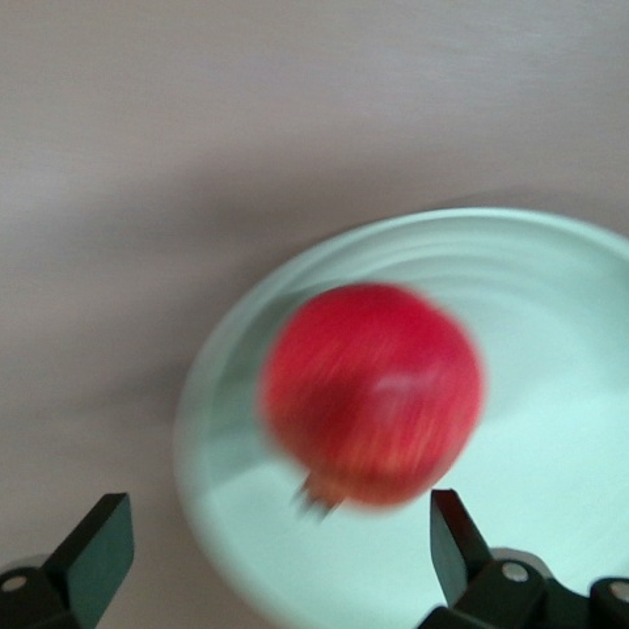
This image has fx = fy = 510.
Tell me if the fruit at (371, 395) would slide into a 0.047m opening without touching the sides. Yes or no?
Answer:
no
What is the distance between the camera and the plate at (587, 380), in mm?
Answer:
209mm
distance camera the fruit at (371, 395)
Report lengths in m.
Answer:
0.15m
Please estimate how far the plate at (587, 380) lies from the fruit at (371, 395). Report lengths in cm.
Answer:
11cm
